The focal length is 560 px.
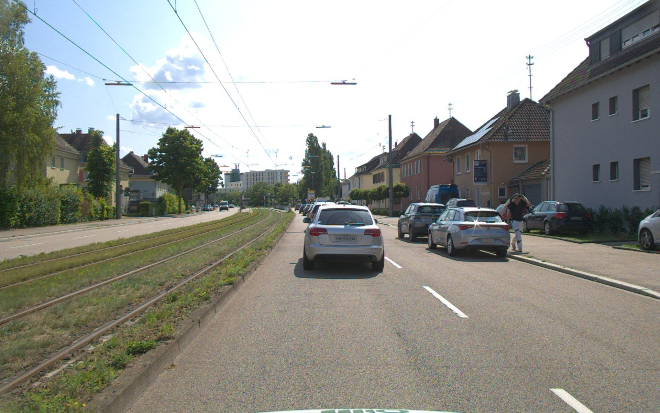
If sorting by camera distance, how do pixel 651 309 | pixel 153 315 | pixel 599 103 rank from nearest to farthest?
pixel 153 315 < pixel 651 309 < pixel 599 103

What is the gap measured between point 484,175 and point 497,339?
3654 cm

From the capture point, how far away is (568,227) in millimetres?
23549

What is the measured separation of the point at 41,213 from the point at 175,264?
108ft

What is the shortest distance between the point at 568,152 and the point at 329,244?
840 inches

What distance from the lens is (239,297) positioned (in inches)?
351

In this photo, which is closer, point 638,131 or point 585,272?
point 585,272

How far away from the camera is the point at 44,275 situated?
11.7 meters

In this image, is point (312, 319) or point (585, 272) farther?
point (585, 272)

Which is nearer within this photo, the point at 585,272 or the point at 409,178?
the point at 585,272

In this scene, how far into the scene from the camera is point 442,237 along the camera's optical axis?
59.9 ft

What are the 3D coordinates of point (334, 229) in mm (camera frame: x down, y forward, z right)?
(525, 11608, -25)

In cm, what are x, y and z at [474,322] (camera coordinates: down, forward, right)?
(148, 724, 182)

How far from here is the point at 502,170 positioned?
133 ft

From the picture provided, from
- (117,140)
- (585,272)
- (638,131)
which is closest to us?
(585,272)

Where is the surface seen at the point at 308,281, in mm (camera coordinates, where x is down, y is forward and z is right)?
(1454, 10859, -529)

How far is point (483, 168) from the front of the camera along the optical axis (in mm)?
41600

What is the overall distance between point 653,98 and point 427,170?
4084 centimetres

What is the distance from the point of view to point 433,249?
19.1 metres

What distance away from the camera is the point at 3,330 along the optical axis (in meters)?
6.36

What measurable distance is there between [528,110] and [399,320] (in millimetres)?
39145

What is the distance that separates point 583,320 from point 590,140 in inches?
842

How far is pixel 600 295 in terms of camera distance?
967 cm
